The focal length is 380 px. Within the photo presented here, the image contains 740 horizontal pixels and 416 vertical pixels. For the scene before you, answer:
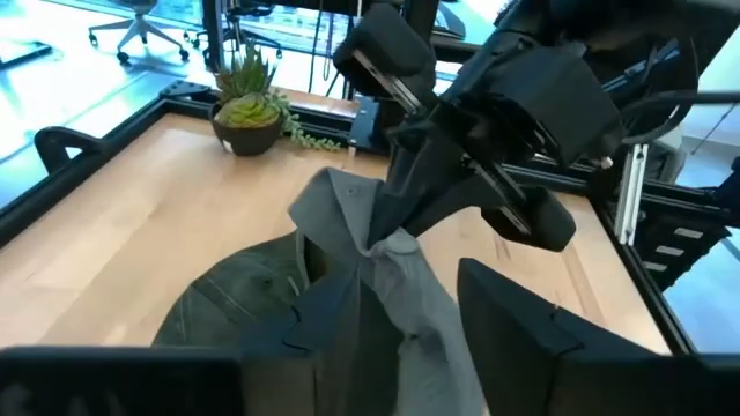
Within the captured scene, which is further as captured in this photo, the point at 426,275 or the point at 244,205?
the point at 244,205

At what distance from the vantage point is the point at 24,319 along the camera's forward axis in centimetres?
32.5

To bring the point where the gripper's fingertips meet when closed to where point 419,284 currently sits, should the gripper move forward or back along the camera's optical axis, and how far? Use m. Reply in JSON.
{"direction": "forward", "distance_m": 0.107}

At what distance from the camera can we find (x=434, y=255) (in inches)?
18.47

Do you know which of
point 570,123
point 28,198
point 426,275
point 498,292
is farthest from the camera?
point 28,198

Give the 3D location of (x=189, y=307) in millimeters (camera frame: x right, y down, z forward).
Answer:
(-170, 88, 342)

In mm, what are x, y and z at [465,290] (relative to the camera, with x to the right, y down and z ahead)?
(24, 20, 97)

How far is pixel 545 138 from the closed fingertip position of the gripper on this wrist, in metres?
0.119

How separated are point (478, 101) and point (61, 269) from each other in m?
0.418

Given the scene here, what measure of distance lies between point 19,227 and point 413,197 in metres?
0.429

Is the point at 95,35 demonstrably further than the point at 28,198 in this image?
Yes

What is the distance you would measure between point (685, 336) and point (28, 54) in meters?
3.743

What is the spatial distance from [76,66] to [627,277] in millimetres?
3477

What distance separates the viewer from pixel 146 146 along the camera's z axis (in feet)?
1.778

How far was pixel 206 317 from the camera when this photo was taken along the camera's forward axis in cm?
33.9

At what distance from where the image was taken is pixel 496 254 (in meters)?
0.491

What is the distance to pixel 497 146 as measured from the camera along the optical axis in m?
0.223

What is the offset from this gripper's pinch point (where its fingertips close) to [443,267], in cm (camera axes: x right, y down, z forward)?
(7.5, 4.8, 34.7)

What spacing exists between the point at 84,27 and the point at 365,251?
4090 mm

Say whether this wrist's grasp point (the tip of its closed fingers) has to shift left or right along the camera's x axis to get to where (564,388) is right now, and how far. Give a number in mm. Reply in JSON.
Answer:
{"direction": "right", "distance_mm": 19}

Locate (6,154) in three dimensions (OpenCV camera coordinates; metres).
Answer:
(-1.828, -0.289, 1.847)

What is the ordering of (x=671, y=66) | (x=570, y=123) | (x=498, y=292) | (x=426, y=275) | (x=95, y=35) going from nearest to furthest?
1. (x=498, y=292)
2. (x=570, y=123)
3. (x=426, y=275)
4. (x=671, y=66)
5. (x=95, y=35)

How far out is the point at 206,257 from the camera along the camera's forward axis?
0.410 meters

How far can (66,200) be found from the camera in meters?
0.436

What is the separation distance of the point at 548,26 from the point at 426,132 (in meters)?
0.096

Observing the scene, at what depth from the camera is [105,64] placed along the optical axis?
277.3 centimetres

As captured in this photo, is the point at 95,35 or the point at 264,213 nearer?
the point at 264,213
